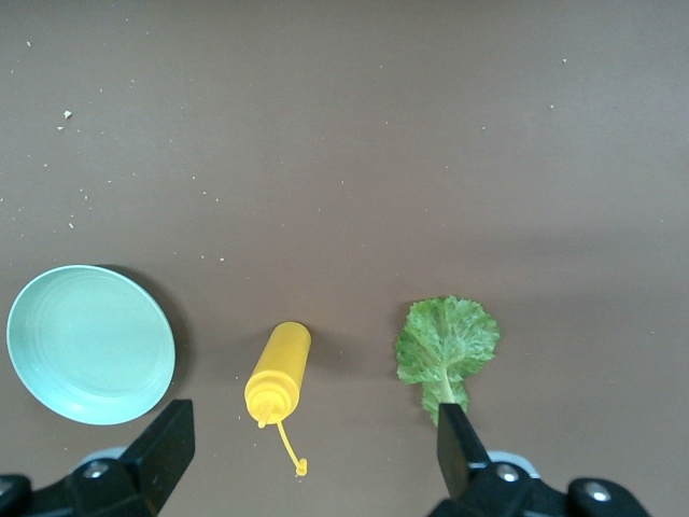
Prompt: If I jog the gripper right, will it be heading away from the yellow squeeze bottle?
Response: yes

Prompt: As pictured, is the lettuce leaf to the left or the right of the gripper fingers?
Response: right

